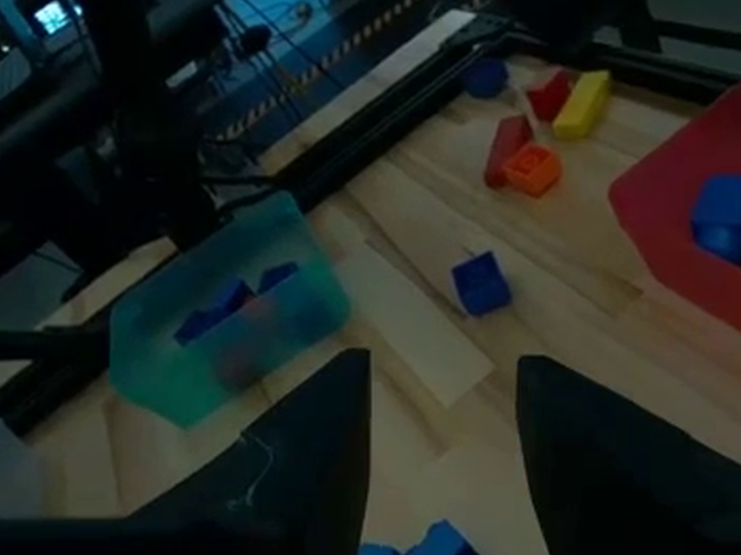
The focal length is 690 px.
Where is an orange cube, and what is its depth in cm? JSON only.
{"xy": [533, 169], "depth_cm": 52.3}
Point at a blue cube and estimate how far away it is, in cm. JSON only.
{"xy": [480, 281], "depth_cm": 46.0}
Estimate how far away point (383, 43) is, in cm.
318.7
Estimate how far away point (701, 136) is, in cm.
40.6
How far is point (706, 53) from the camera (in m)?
1.931
